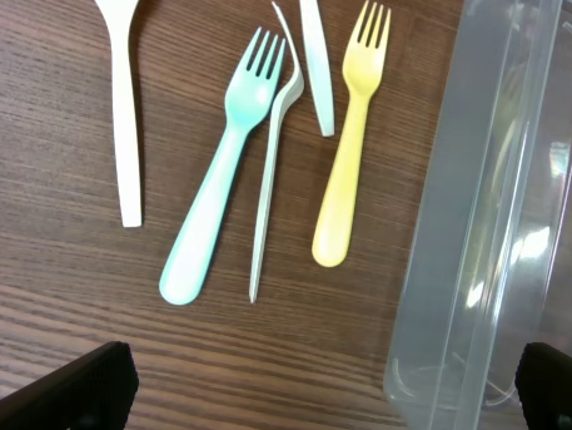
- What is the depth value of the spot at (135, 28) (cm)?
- 23.0 cm.
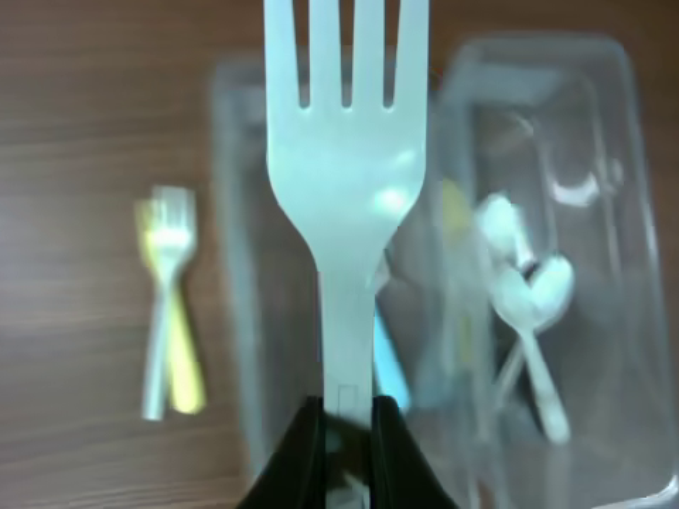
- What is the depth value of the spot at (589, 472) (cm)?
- 38.6 cm.
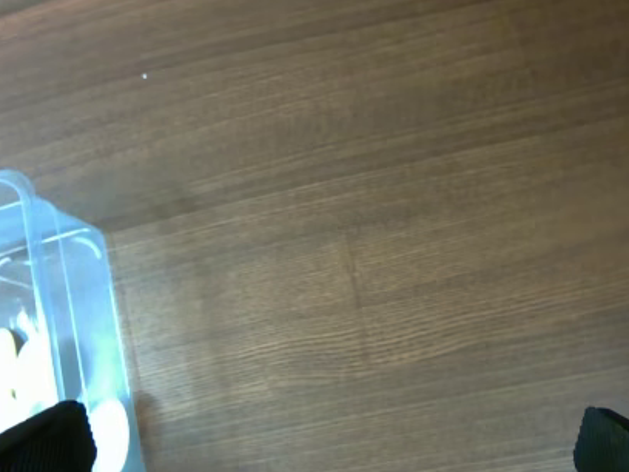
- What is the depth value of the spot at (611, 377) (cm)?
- 32.3 cm.
